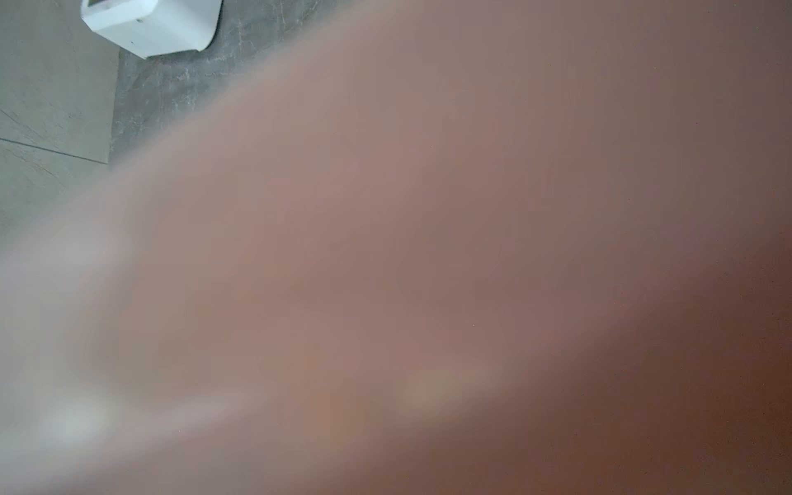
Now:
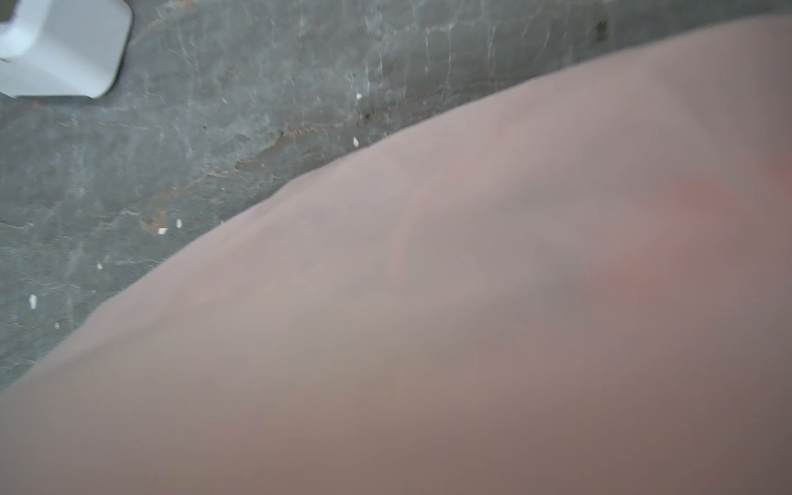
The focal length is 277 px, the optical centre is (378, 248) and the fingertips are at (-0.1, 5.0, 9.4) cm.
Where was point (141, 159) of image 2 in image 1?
[237, 95]
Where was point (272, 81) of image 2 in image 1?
[348, 13]
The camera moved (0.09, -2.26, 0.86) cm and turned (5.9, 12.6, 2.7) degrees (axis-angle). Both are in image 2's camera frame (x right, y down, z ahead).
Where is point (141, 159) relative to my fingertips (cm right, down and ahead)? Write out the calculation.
Same point in image 1: (237, 95)
Lens distortion: small, but non-square pixels can throw off triangulation
Depth by eye ≈ 19.2 cm
Right of the camera ≈ -16.4 cm
Down from the camera ≈ -5.8 cm
Offset = (right, down, depth) − fingertips = (-16.4, -5.8, 19.2) − (-0.1, 5.0, 9.4) = (-16.3, -10.8, 9.8) cm
Would the fingertips close on that exact spot? no
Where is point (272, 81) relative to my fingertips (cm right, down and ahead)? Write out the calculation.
Same point in image 1: (348, 13)
Lens distortion: small, but non-square pixels can throw off triangulation
Depth by eye ≈ 16.8 cm
Right of the camera ≈ -6.4 cm
Down from the camera ≈ -9.5 cm
Offset = (right, down, depth) − fingertips = (-6.4, -9.5, 16.8) − (-0.1, 5.0, 9.4) = (-6.3, -14.5, 7.4) cm
Would the fingertips close on that exact spot? no
